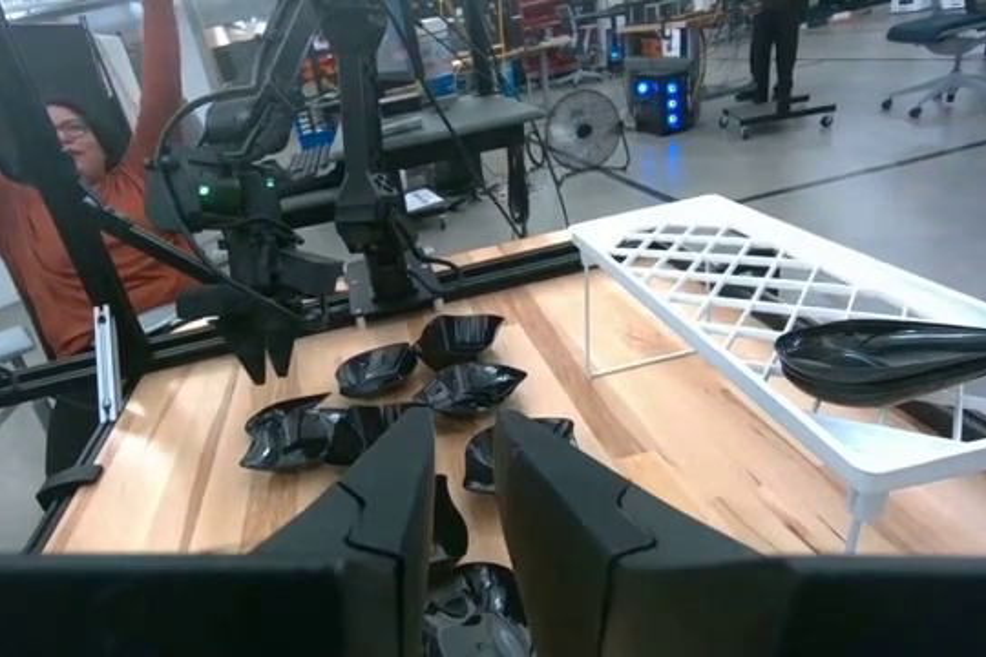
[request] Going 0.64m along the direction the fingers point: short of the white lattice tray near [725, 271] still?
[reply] No
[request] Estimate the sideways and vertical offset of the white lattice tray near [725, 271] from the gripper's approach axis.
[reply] Right: 0.204m and down: 0.046m
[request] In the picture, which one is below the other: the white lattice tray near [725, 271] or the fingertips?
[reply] The fingertips
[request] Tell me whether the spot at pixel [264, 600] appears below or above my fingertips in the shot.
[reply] Below
